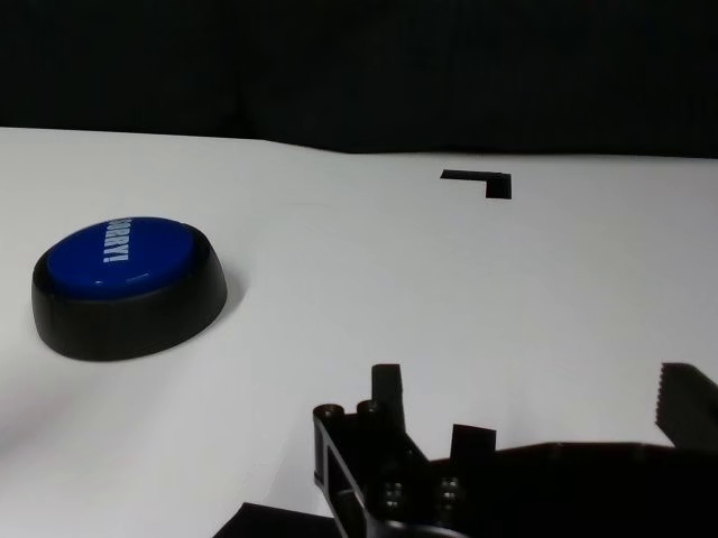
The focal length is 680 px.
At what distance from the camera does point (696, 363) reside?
0.951ft

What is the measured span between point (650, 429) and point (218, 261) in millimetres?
208

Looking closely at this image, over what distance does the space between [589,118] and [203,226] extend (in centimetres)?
26.7

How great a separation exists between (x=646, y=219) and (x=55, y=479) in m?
0.338

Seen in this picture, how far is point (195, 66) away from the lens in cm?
51.9

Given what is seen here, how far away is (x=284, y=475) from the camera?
242 mm

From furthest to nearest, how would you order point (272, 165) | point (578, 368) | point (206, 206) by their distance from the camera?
point (272, 165)
point (206, 206)
point (578, 368)

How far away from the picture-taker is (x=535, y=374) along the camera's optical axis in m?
0.287

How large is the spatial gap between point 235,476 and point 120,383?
0.250 feet

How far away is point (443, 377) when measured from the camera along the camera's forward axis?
0.940ft

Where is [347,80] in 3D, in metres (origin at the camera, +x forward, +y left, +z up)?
(0.479, 0.016, 0.140)

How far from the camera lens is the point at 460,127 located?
482 millimetres

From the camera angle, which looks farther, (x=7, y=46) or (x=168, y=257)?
(x=7, y=46)

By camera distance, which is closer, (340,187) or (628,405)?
(628,405)

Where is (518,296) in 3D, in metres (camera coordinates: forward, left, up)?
(0.338, -0.074, -0.009)

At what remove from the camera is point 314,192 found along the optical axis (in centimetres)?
44.8

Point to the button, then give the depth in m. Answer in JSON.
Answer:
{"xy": [125, 280], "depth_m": 0.292}

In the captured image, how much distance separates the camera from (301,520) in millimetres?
225
